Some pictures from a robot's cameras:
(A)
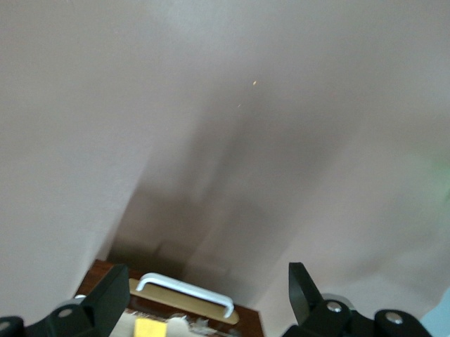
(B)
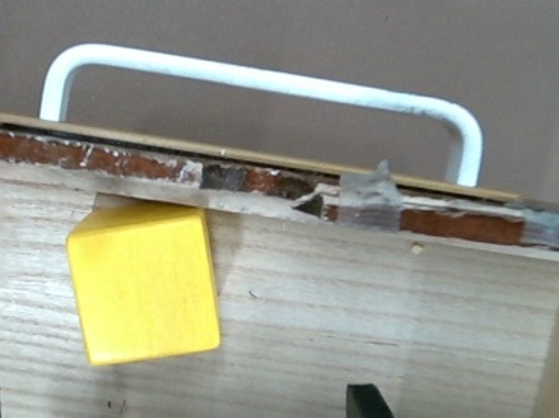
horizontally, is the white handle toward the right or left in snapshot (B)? left
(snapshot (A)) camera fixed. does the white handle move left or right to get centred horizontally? right
